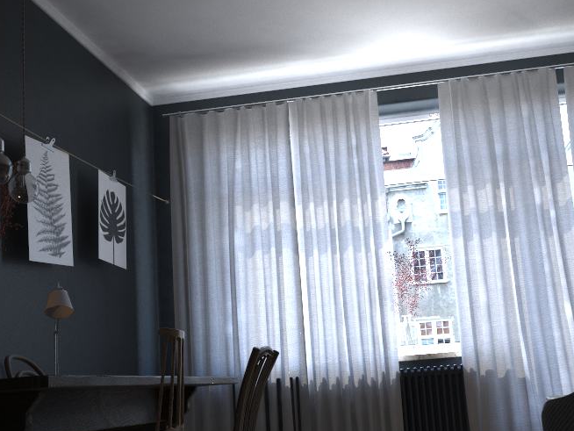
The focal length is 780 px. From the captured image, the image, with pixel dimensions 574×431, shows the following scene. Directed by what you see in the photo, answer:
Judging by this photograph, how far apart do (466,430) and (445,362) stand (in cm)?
49

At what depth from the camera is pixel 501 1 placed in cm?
497

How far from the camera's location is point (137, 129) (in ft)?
19.6

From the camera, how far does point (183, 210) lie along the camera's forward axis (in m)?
5.86

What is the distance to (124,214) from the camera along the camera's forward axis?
527cm

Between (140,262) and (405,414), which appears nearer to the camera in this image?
(405,414)

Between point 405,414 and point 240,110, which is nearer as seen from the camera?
point 405,414

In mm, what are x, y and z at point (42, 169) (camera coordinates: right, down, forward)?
(-1311, -242, 4315)

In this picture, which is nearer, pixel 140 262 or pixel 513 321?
pixel 513 321

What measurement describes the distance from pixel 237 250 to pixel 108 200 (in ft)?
3.61

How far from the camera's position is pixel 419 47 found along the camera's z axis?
18.4 feet

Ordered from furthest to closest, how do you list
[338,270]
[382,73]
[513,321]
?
[382,73] → [338,270] → [513,321]

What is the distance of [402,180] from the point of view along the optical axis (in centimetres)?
593

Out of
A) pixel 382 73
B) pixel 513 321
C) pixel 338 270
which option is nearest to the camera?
pixel 513 321

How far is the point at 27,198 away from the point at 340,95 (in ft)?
10.4

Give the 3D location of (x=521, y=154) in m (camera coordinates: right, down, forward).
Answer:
(1.64, -0.43, 5.38)

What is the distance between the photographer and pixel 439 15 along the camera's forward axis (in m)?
5.12

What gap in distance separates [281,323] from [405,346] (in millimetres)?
901

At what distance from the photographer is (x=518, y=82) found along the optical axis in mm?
5516

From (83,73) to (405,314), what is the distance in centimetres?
280

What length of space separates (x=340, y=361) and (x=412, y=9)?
240 cm

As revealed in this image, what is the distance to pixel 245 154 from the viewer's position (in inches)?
230

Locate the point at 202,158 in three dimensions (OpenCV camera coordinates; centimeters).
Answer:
(-63, -43, 595)
